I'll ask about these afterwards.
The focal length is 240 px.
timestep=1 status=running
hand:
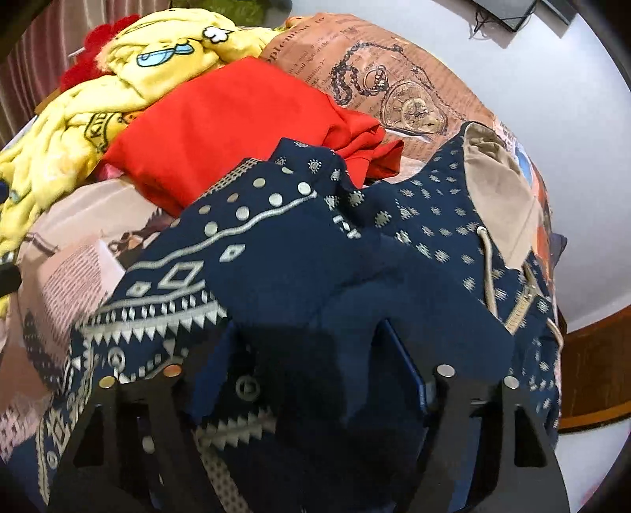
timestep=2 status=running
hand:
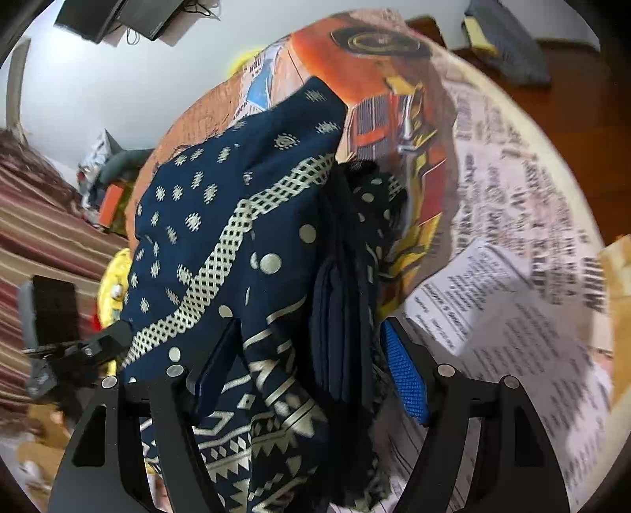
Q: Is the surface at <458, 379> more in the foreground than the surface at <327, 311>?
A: Yes
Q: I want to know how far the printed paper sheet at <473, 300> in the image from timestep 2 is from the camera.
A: 9.8 centimeters
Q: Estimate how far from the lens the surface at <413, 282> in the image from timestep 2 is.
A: 12.5 centimeters
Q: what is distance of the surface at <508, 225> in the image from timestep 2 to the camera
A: 10.4 centimeters
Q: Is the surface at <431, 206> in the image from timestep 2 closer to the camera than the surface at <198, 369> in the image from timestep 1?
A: No
